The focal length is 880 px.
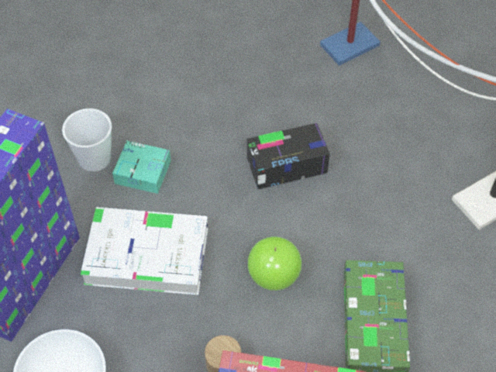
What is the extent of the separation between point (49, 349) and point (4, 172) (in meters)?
0.30

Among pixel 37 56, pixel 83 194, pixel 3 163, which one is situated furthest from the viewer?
pixel 37 56

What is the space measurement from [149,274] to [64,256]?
147 millimetres

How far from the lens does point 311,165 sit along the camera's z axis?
144.6cm

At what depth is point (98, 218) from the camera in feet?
4.56

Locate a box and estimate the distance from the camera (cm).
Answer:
(287,156), 142.9 cm

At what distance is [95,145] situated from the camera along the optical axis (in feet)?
4.62

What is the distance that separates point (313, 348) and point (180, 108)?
505 millimetres

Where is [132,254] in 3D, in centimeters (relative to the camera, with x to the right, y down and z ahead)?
(-17.8, 10.5, 135.4)

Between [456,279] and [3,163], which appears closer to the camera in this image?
[3,163]

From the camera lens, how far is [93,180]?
1.47m

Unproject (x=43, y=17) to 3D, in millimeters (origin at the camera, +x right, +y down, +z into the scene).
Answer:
(-390, -322, 1683)

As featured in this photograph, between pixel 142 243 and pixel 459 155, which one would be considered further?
pixel 459 155

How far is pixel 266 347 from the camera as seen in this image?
1304mm

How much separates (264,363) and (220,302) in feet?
1.20

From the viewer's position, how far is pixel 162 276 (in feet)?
4.37

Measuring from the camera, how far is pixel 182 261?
4.420ft

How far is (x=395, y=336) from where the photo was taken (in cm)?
127.2
